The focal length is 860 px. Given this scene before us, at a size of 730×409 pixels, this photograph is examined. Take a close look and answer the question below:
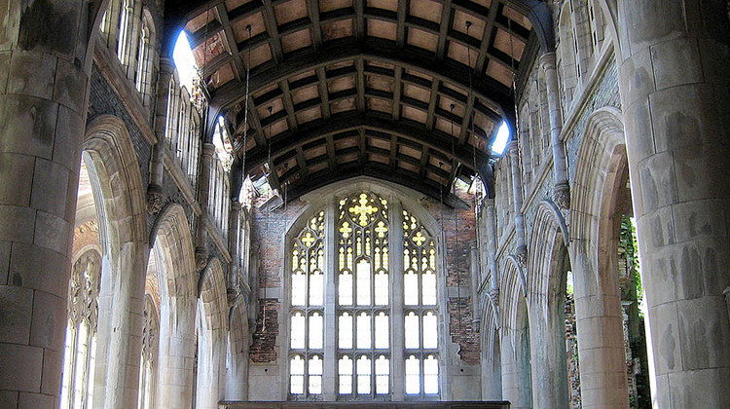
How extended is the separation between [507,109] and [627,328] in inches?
245

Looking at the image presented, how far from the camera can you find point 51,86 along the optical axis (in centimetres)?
952

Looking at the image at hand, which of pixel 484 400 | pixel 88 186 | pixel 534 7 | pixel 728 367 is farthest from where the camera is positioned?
pixel 484 400

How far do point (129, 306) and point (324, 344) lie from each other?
14.5 m

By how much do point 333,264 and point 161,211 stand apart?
43.5 ft

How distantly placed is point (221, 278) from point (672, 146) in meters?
16.6

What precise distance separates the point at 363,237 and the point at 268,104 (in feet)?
23.6

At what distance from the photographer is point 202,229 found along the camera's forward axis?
20.8 m

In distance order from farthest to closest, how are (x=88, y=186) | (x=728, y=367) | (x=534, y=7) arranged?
(x=88, y=186) > (x=534, y=7) > (x=728, y=367)

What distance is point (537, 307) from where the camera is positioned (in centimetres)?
1927

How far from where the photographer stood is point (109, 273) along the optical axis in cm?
1526

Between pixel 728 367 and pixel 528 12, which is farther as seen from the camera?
pixel 528 12

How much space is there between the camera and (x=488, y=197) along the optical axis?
26297 mm

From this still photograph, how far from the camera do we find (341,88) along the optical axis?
2533 centimetres

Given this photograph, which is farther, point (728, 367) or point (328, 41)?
point (328, 41)

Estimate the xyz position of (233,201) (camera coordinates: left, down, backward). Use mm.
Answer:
(3971, -103, -25859)

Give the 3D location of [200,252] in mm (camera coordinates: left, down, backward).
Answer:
(3914, 1143, -20375)

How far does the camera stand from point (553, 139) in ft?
55.3

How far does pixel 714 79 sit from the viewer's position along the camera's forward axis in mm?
8953

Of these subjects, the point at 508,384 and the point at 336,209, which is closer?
the point at 508,384

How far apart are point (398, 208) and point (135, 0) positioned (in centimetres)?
1591

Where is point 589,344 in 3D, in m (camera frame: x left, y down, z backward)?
(-3.95, 2.46, -15.12)

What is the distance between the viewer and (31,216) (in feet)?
29.6
